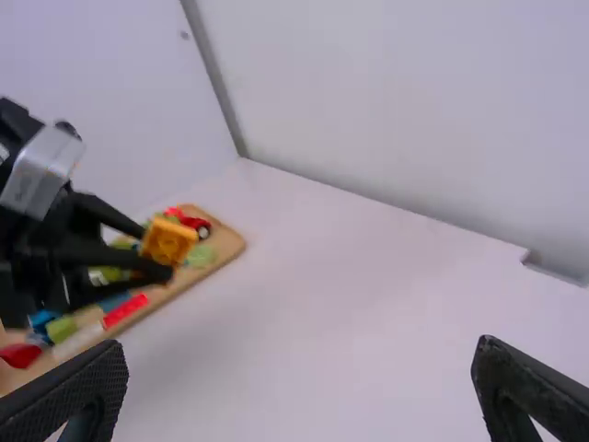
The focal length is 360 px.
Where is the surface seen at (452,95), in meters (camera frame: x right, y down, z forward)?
(0.186, -0.154, 0.426)

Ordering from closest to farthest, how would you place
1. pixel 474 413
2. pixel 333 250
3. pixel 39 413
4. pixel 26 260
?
pixel 39 413
pixel 26 260
pixel 474 413
pixel 333 250

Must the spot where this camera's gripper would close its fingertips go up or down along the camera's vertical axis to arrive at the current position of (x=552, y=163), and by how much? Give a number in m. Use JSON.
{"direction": "up", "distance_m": 0.100}

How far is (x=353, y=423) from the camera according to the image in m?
0.313

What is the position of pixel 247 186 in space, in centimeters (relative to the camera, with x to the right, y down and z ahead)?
(-10.5, -8.4, 78.6)

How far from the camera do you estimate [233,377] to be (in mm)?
387

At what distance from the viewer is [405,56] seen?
0.447 metres

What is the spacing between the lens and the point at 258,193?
741 mm

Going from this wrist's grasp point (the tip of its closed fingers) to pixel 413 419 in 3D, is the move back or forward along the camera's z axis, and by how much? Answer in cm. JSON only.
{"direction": "forward", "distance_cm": 20.7}

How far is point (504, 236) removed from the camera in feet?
1.534

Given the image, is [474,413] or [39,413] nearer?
[39,413]

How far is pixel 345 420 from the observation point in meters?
0.316

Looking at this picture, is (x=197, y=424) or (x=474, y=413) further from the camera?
(x=197, y=424)

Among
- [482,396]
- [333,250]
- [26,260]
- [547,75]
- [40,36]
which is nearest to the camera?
[482,396]

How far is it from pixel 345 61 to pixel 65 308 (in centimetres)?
47.1

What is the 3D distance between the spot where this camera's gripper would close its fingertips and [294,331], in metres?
0.333

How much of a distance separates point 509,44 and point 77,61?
0.710 m

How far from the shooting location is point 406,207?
586mm

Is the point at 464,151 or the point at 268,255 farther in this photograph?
the point at 268,255

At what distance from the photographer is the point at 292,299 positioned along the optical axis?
1.510 feet

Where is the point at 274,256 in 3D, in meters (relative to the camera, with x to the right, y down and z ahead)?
(-0.032, 0.047, 0.545)

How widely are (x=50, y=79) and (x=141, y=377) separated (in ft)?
1.864

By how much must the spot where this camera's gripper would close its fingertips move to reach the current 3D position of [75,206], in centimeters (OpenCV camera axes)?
(-15.6, -4.8, 15.8)

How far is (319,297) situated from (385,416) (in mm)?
166

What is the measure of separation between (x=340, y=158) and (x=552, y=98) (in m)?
0.352

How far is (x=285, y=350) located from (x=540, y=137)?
1.156ft

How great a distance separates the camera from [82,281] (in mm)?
247
